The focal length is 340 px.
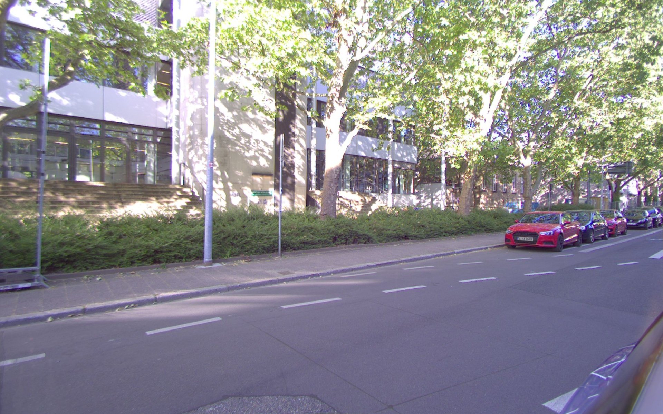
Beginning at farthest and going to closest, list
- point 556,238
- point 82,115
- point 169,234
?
point 82,115 > point 556,238 > point 169,234

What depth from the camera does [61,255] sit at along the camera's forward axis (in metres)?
6.46

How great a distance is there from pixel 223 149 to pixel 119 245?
10.1m

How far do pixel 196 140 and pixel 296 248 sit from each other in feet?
31.3

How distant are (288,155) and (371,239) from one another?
8909 millimetres

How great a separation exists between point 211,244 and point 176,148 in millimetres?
9688

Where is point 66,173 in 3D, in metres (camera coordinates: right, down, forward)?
(-12.83, -1.42, 16.85)

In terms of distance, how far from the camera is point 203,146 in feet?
54.1

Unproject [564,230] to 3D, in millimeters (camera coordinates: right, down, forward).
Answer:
(8552, 958, 12354)

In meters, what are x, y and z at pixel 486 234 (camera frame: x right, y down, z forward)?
(7.83, 1.47, 16.86)

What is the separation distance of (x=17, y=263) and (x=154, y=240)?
2358 mm

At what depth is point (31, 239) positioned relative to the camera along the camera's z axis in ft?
20.9

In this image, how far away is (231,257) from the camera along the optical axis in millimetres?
8540

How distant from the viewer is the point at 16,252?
6138 mm

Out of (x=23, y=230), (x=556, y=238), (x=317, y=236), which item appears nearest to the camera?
(x=23, y=230)

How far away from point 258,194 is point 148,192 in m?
5.18

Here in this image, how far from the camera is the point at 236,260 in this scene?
27.9 ft

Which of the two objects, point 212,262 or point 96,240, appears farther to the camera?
point 212,262

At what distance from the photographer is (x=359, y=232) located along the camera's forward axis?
37.9ft

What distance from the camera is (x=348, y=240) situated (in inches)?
445

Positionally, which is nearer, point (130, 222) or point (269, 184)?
point (130, 222)

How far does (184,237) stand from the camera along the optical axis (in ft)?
27.2

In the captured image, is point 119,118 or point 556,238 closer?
point 556,238
